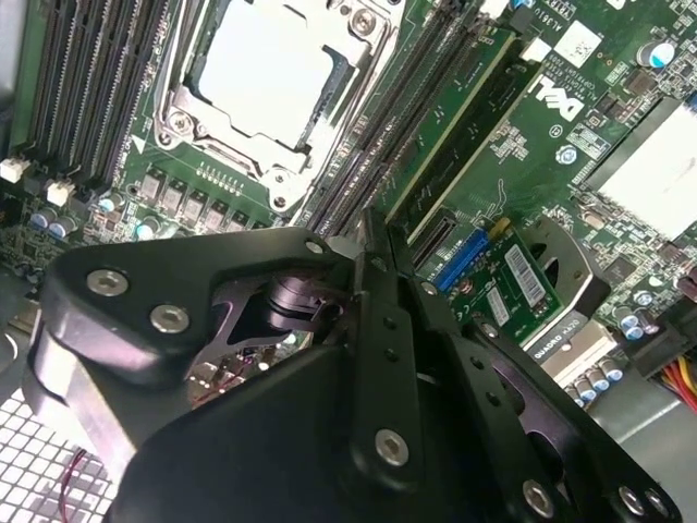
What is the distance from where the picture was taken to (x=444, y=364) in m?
0.098

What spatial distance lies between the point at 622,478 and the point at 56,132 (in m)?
0.229

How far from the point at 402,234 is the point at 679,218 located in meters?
0.118

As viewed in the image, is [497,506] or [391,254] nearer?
[497,506]

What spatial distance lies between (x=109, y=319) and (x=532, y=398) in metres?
0.095

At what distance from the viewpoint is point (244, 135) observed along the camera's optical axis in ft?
0.581

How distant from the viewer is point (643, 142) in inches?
6.40

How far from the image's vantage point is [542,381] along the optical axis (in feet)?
0.363

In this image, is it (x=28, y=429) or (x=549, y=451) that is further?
(x=28, y=429)

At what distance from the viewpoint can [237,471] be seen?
0.058 m

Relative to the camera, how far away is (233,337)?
103 mm

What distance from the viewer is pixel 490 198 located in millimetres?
191

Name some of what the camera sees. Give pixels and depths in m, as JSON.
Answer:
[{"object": "processor socket", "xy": [267, 72], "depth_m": 0.163}]

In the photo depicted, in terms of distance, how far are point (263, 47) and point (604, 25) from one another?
124mm

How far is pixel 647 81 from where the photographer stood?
0.160 m

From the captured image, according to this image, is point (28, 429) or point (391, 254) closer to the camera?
point (391, 254)

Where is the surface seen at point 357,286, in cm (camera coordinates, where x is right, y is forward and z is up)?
(0.3, 11.6, -0.7)

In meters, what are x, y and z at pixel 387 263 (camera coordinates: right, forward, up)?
(0.013, 0.138, -0.002)
